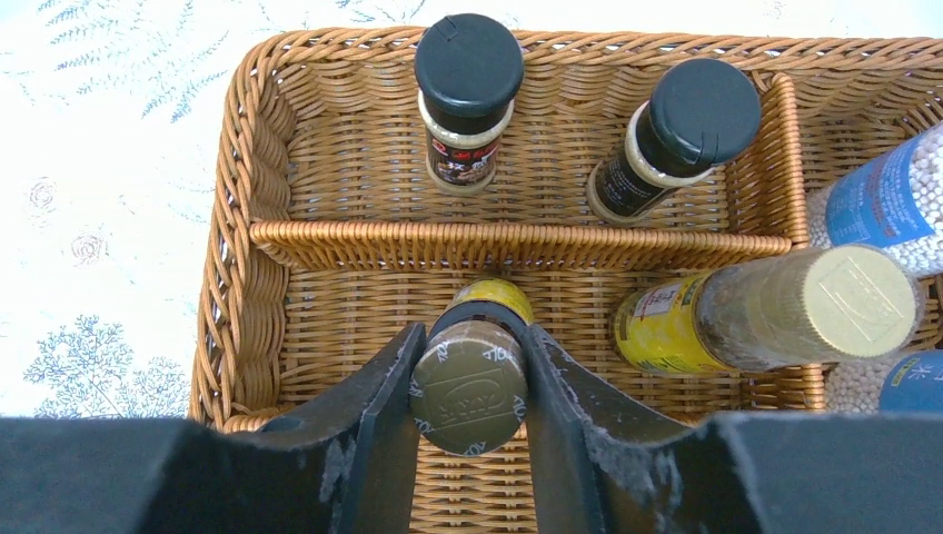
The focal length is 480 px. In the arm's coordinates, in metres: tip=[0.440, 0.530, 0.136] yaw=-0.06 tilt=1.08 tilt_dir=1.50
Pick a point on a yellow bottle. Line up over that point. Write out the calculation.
Yellow bottle: pixel (467, 392)
Going straight down, the gripper lands at: (473, 331)
Offset right in the picture: about -0.002 m
Offset up in the picture: about -0.017 m
Picture right, in the arm's axes = (cos(yaw), sin(yaw)) = (cos(-0.06), sin(-0.06)) = (0.998, -0.060)
Picture up, in the arm's axes = (-sin(yaw), cos(yaw)) = (0.060, 0.998)
Move = offset right * picture right + offset up * picture up = -0.002 * (0.998, -0.060) + (-0.017) * (0.060, 0.998) = (-0.003, -0.017) m
Target = tip + move = (0.440, 0.530) + (-0.003, -0.017) = (0.437, 0.513) m
Length of the move = sqrt((-0.003)^2 + (-0.017)^2) = 0.017 m
Lined up before the move (within 0.02 m)? 0.017 < 0.02, so yes
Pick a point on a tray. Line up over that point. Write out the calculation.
Tray: pixel (227, 279)
Going straight down, the gripper lands at: (473, 331)
Offset right in the picture: about -0.110 m
Offset up in the picture: about 0.029 m
Picture right, in the arm's axes = (cos(yaw), sin(yaw)) = (cos(-0.06), sin(-0.06)) = (0.998, -0.060)
Picture up, in the arm's axes = (-sin(yaw), cos(yaw)) = (0.060, 0.998)
Move = offset right * picture right + offset up * picture up = -0.110 * (0.998, -0.060) + 0.029 * (0.060, 0.998) = (-0.108, 0.036) m
Target = tip + move = (0.440, 0.530) + (-0.108, 0.036) = (0.332, 0.566) m
Length of the move = sqrt((-0.108)^2 + 0.036^2) = 0.114 m
Lined up before the move (within 0.02 m)? 0.114 >= 0.02, so no
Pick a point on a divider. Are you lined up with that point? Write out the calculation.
Divider: pixel (500, 233)
Going straight down, the gripper lands at: (473, 331)
Offset right in the picture: about 0.013 m
Offset up in the picture: about 0.050 m
Picture right, in the arm's axes = (cos(yaw), sin(yaw)) = (cos(-0.06), sin(-0.06)) = (0.998, -0.060)
Picture up, in the arm's axes = (-sin(yaw), cos(yaw)) = (0.060, 0.998)
Move = offset right * picture right + offset up * picture up = 0.013 * (0.998, -0.060) + 0.050 * (0.060, 0.998) = (0.016, 0.049) m
Target = tip + move = (0.440, 0.530) + (0.016, 0.049) = (0.456, 0.579) m
Length of the move = sqrt(0.016^2 + 0.049^2) = 0.052 m
Lined up (within 0.02 m)? 0.052 >= 0.02, so no
